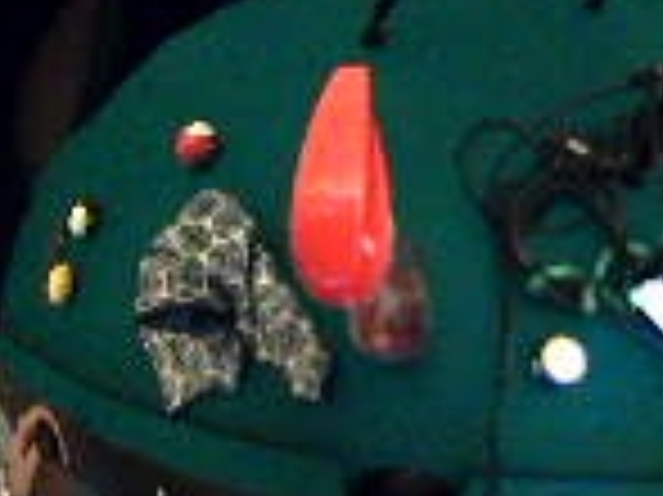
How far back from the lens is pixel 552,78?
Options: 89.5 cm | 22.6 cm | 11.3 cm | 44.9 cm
44.9 cm
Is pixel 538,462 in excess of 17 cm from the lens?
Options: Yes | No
Yes
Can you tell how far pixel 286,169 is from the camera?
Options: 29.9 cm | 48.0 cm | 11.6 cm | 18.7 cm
48.0 cm
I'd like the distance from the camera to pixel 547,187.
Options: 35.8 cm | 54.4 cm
35.8 cm
